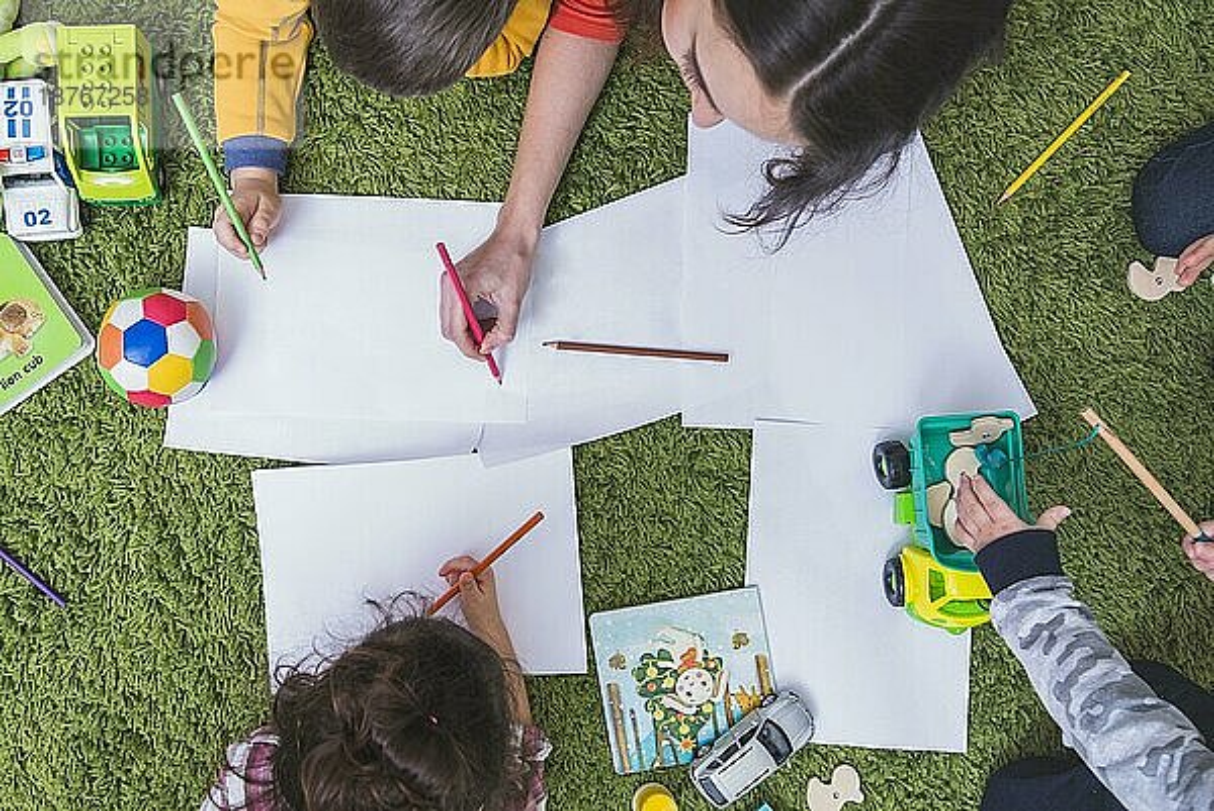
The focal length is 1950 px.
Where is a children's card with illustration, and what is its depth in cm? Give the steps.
Location: (678, 674)
Opposite edges: (608, 739), (759, 603)
Size in pixels = √((759 - 608)² + (739 - 603)²) = 203 px
Physical size ≈ 19.1 cm
Depth = focal length × physical size / size in pixels = 1950 × 19.1 / 203 = 183.5 cm
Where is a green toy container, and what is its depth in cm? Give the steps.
Location: (992, 472)
Opposite edges: (931, 555), (990, 411)
Size in pixels = √((990 - 931)² + (555 - 411)²) = 156 px
Physical size ≈ 14.1 cm
Depth = focal length × physical size / size in pixels = 1950 × 14.1 / 156 = 176.2 cm
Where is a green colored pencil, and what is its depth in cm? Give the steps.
Location: (217, 181)
Opposite edges: (175, 94), (264, 278)
Size in pixels = √((264 - 175)² + (278 - 94)²) = 204 px
Physical size ≈ 17.1 cm
Depth = focal length × physical size / size in pixels = 1950 × 17.1 / 204 = 163.5 cm
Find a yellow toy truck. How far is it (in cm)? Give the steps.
Location: (933, 512)
Opposite edges: (927, 623), (964, 415)
Size in pixels = √((964 - 927)² + (623 - 415)²) = 211 px
Physical size ≈ 19.4 cm
Depth = focal length × physical size / size in pixels = 1950 × 19.4 / 211 = 179.3 cm
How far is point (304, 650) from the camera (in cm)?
180.2
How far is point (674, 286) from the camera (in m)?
1.855
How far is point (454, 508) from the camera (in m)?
1.817
